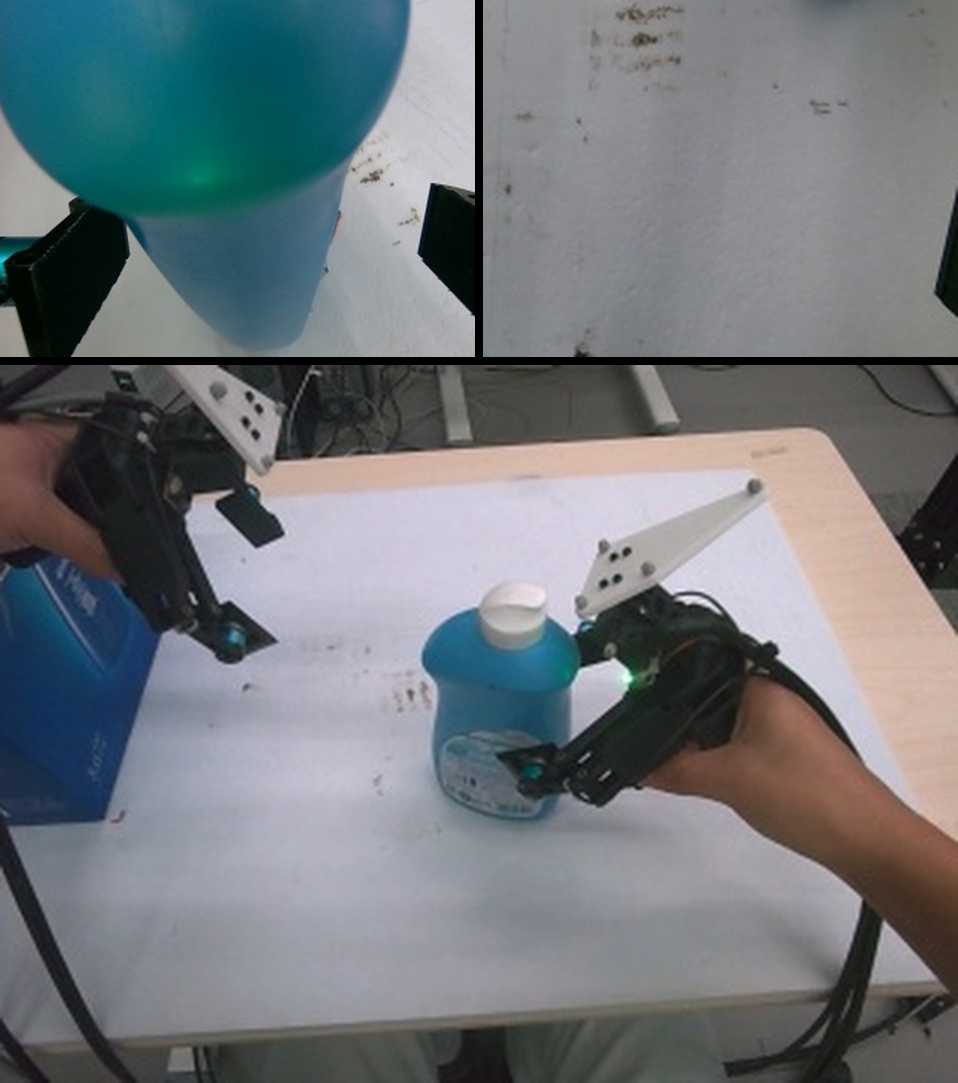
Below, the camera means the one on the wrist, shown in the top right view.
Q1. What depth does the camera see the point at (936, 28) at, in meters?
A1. 0.245 m

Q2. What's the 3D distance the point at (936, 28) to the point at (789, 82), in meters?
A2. 0.068 m

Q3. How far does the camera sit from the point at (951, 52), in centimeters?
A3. 24.5 cm

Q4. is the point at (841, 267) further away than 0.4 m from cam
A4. no

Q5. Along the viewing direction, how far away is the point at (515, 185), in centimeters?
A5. 21.7 cm

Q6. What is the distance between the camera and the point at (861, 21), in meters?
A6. 0.241 m

